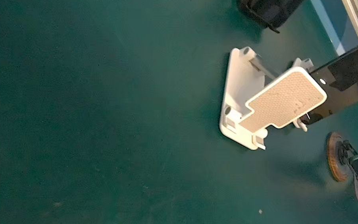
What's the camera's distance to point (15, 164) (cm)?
18.8 centimetres

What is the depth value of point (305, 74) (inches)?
9.1 inches

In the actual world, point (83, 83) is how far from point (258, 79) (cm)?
20.2 centimetres

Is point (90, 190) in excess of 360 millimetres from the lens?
No

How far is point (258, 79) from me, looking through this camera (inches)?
13.0 inches

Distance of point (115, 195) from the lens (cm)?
21.3 centimetres

